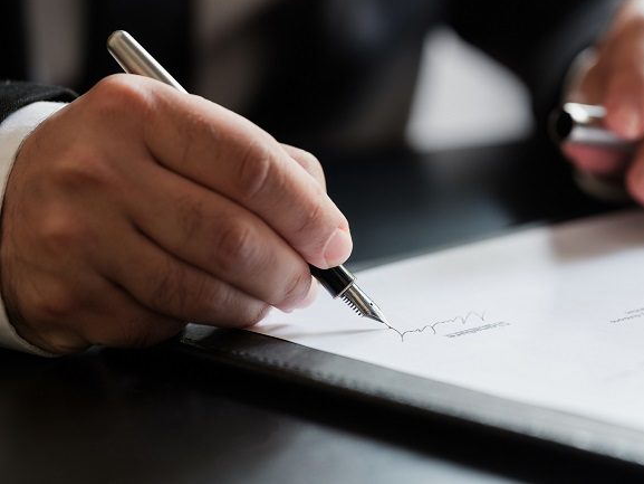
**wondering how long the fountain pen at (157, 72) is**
Measured along its longest side, the fountain pen at (157, 72) is about 123 mm.

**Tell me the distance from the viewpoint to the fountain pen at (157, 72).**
Measured from the camera, the fountain pen at (157, 72) is 427 mm away.

